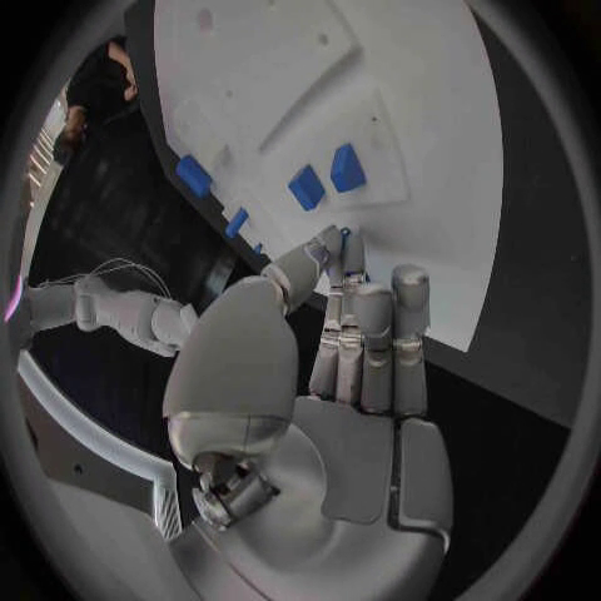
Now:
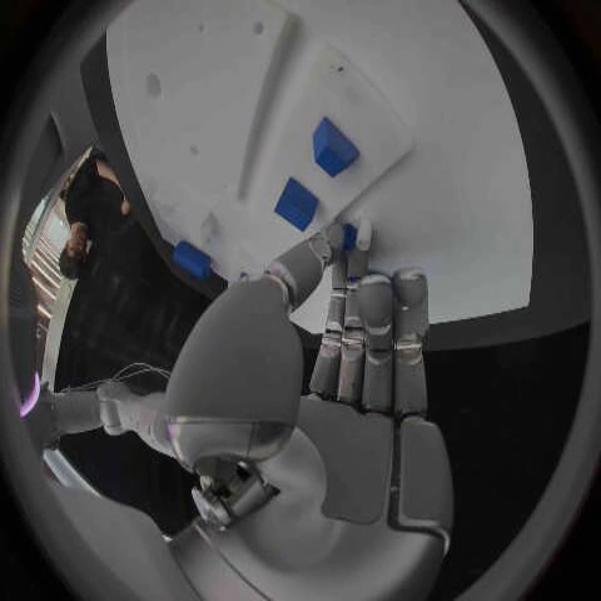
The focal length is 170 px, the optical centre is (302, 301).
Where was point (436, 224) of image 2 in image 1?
[410, 257]
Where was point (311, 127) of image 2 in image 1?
[336, 142]
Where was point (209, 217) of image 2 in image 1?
[224, 150]
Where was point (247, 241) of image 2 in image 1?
[253, 184]
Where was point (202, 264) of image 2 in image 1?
[202, 183]
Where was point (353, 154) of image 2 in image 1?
[361, 181]
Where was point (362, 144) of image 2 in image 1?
[370, 177]
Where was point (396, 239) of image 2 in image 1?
[376, 249]
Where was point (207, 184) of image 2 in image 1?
[231, 125]
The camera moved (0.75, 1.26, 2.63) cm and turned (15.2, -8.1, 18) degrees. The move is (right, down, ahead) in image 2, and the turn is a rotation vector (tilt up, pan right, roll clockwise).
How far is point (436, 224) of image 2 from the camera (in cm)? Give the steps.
Same point in image 1: (410, 257)
Lens distortion: too large to triangulate
Estimated depth ≈ 8.0 cm
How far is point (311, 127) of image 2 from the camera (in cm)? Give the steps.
Same point in image 1: (336, 142)
Lens distortion: too large to triangulate
Estimated depth ≈ 6.2 cm
